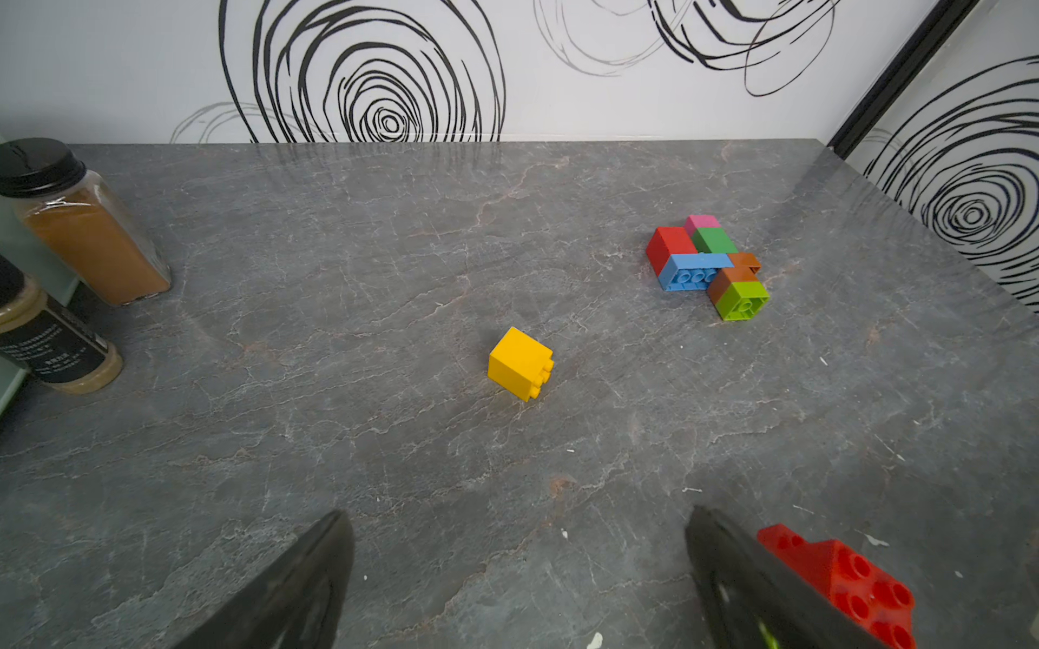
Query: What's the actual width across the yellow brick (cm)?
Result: 4.6 cm.
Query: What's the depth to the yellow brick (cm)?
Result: 27.4 cm.
